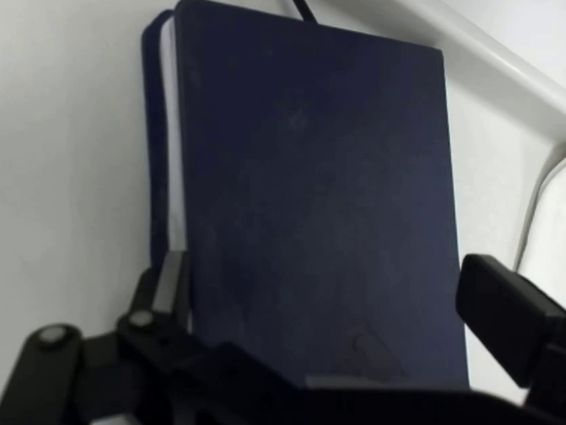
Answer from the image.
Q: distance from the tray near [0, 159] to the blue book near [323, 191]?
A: 10.9 centimeters.
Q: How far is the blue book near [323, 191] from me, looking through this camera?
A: 18.3 centimeters.
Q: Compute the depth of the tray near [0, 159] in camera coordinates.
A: 14.6 centimeters.
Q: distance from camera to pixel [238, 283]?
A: 15.9 centimeters.
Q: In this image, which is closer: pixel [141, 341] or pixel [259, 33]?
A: Pixel [141, 341].
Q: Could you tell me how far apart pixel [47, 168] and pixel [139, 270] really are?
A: 4.6 centimeters.
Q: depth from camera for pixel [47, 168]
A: 15.4 centimeters.
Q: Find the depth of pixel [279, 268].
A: 16.9 centimeters.
